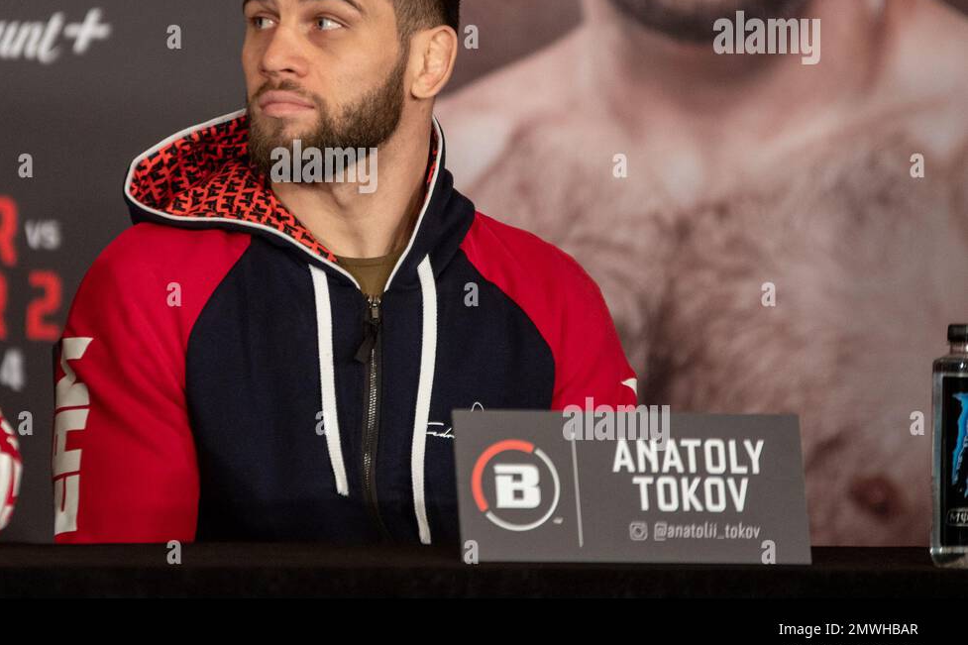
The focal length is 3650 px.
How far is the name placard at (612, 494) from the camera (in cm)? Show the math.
Edges: (456, 485), (805, 485)
Real size ≈ 26.4 cm
Size in the image = 805 − 456 = 349 px
Distance from the camera = focal length × real size / size in the image = 3650 × 26.4 / 349 = 276.1 cm
